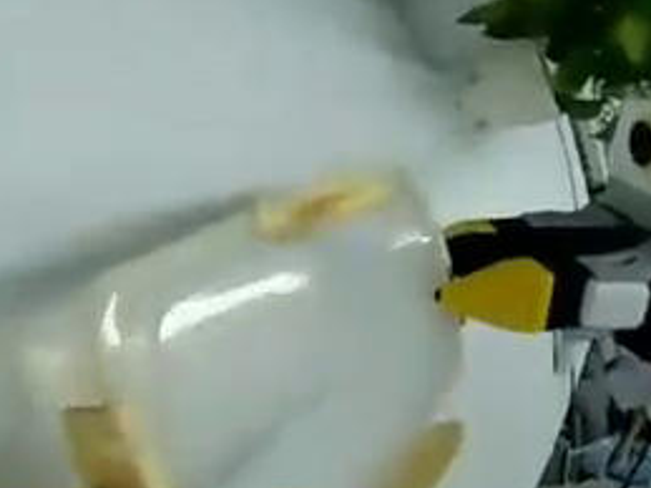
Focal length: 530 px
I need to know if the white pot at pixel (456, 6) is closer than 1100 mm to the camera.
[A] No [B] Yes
[B] Yes
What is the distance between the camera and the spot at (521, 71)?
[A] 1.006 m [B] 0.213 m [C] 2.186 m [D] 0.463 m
[D] 0.463 m
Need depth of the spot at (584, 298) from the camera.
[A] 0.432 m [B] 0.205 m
[B] 0.205 m
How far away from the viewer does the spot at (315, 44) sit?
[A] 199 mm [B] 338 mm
[B] 338 mm
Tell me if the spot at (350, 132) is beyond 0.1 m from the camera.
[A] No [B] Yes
[B] Yes
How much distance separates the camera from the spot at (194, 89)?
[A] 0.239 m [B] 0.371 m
[A] 0.239 m
